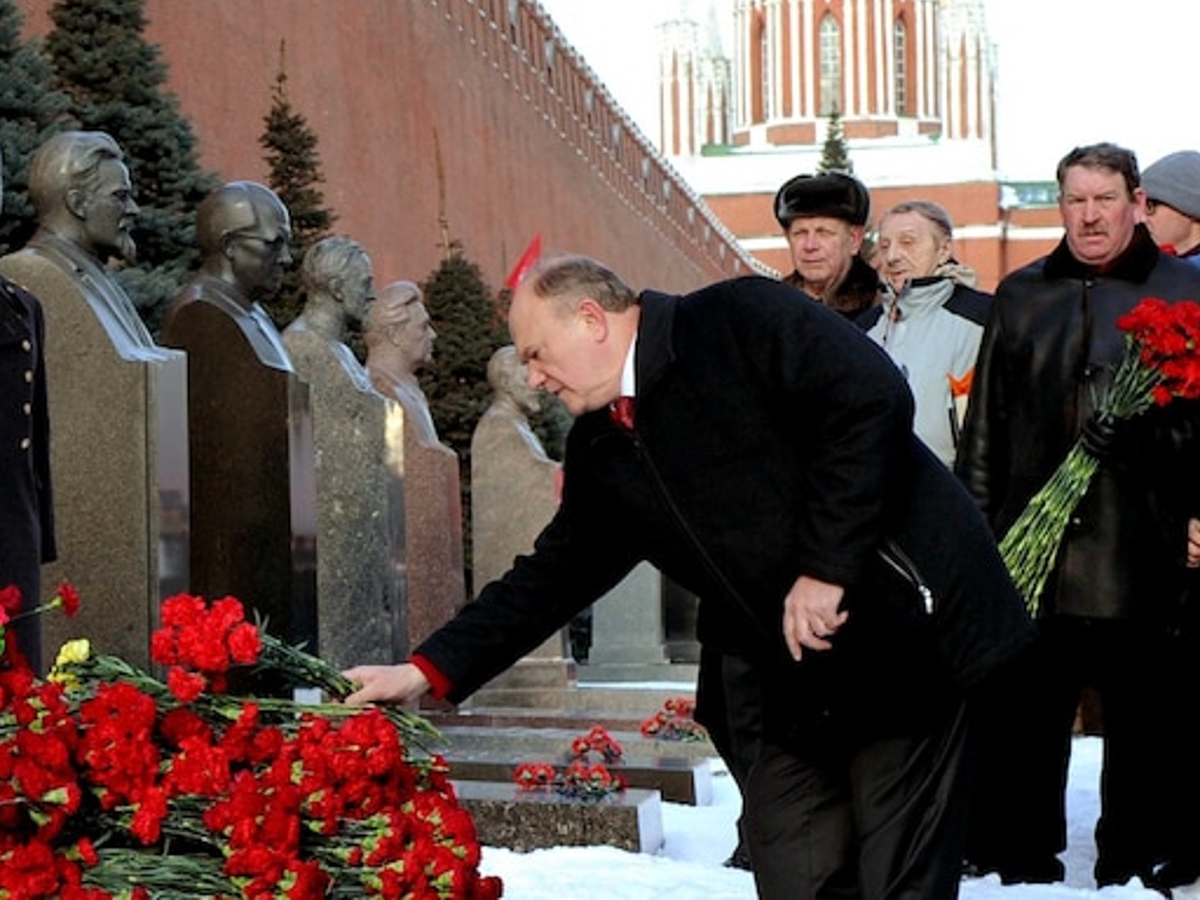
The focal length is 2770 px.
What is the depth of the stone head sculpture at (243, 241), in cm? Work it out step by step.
Opposite edges: (248, 180), (248, 299)
Actual span ≈ 34.9 cm
Span in pixels = 299 − 180 = 119 px
Depth = focal length × actual span / span in pixels = 2770 × 34.9 / 119 = 812.4 cm
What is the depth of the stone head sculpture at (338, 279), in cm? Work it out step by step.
Opposite edges: (338, 235), (338, 334)
Actual span ≈ 35.0 cm
Span in pixels = 334 − 235 = 99 px
Depth = focal length × actual span / span in pixels = 2770 × 35.0 / 99 = 979.3 cm
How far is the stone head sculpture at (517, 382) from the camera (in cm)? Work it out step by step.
Opposite edges: (513, 346), (514, 414)
Actual span ≈ 32.1 cm
Span in pixels = √((514 − 513)² + (414 − 346)²) = 68 px
Depth = focal length × actual span / span in pixels = 2770 × 32.1 / 68 = 1307.6 cm
